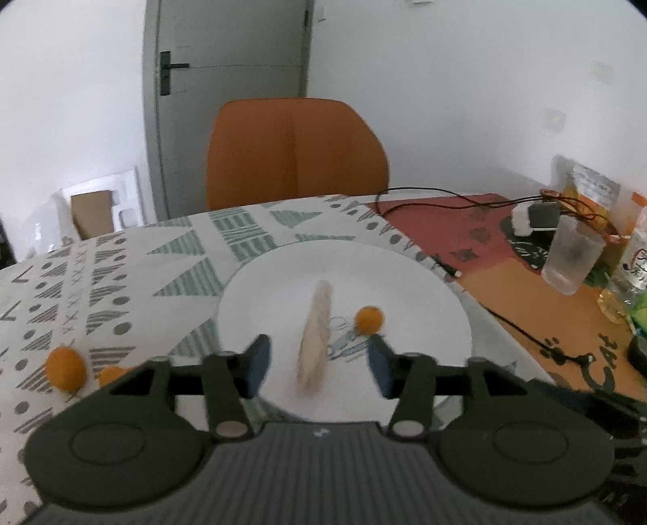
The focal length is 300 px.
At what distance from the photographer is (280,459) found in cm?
5.0

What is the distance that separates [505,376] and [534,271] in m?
0.41

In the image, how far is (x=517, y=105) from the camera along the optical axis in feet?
1.85

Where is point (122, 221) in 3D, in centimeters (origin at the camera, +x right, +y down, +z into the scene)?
(-104.1, -25.6, 132.0)

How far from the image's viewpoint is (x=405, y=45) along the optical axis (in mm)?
805

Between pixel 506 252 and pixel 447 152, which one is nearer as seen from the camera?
pixel 506 252

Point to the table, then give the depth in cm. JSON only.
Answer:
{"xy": [134, 259], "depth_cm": 31.1}

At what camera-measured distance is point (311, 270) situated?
29.0 centimetres

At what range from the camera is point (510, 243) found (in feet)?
1.46

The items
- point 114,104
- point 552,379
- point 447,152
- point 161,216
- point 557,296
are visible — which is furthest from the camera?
point 161,216

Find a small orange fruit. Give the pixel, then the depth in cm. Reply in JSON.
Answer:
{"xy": [368, 318], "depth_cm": 24.2}

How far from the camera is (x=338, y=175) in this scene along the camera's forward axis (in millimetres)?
737

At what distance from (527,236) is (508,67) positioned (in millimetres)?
478

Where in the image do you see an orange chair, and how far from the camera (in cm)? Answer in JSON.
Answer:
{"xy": [294, 150], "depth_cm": 69.8}

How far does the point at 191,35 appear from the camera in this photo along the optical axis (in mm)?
1006

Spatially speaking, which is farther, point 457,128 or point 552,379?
point 457,128

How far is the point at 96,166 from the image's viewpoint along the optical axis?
3.686ft

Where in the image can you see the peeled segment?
(316, 343)

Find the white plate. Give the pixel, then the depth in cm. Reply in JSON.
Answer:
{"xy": [425, 290], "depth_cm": 26.8}

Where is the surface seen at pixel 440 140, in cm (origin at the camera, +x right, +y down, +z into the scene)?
(37.7, -40.9, 83.8)

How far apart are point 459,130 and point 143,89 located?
4.443 ft

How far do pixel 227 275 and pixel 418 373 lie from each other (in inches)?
9.85
